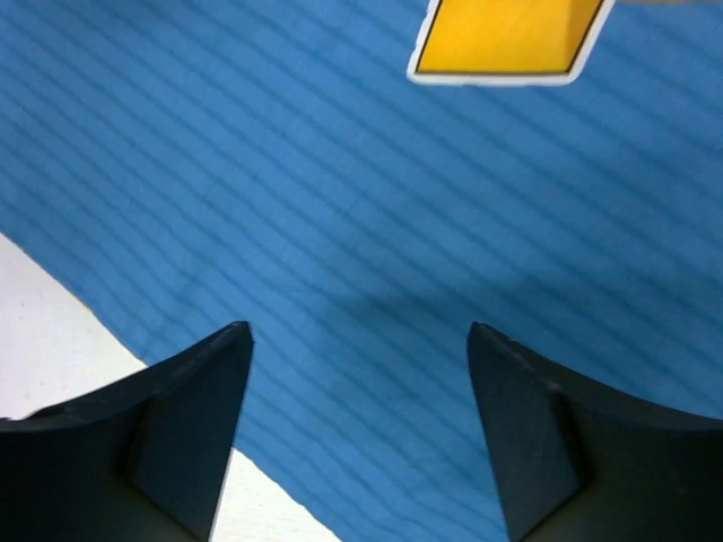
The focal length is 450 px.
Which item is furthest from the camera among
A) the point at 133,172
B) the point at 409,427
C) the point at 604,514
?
the point at 133,172

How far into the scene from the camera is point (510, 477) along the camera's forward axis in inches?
4.20

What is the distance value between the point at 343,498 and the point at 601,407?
6.27 inches

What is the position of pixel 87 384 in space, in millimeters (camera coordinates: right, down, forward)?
(-156, 66, 254)

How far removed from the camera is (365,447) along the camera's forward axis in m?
0.198

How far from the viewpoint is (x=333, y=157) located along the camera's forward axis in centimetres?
18.4

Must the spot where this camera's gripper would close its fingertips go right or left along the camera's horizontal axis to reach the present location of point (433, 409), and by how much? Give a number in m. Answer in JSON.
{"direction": "right", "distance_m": 0.032}

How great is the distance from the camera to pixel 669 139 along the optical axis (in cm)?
14.9

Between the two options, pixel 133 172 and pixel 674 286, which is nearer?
pixel 674 286

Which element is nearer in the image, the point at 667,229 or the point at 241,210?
the point at 667,229

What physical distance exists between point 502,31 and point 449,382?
13.6 cm

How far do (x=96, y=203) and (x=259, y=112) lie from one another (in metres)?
0.102

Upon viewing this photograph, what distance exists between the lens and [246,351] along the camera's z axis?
0.144 m

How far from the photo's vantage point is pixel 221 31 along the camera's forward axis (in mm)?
188

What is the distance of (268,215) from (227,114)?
0.047 metres

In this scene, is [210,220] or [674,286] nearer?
[674,286]

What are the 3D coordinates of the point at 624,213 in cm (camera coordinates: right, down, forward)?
(9.5, -2.0, 15.7)

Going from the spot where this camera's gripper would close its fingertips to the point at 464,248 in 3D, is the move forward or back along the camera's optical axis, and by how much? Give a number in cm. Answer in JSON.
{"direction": "forward", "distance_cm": 2.6}

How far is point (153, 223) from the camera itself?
8.46 inches

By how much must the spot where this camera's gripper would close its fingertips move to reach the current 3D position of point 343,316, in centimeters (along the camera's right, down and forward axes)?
(-0.6, 0.0, 4.5)

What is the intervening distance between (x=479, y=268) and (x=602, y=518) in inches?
4.50

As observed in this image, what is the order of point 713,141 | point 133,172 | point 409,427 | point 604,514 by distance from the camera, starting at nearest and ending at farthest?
point 604,514
point 713,141
point 409,427
point 133,172

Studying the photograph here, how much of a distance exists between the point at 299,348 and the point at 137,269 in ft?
0.306

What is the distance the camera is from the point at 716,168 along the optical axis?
5.77 inches

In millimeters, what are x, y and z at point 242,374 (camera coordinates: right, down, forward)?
(-36, 33, 138)

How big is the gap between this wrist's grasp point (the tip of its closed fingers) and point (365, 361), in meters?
0.049

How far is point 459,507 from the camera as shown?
190 millimetres
